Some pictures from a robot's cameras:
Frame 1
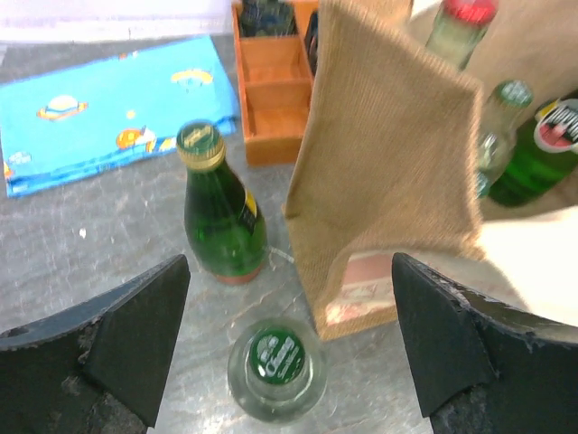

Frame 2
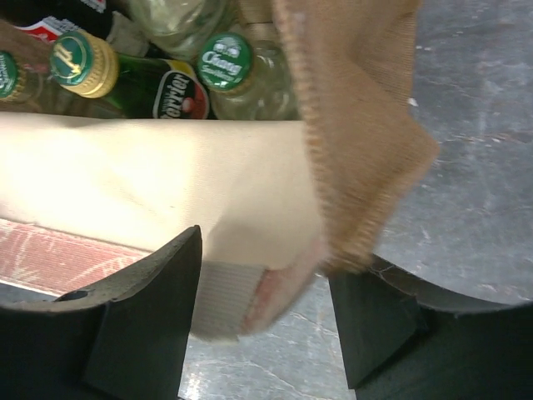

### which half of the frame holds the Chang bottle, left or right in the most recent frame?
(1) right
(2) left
(2) left

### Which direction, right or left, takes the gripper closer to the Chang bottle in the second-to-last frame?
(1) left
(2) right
(2) right

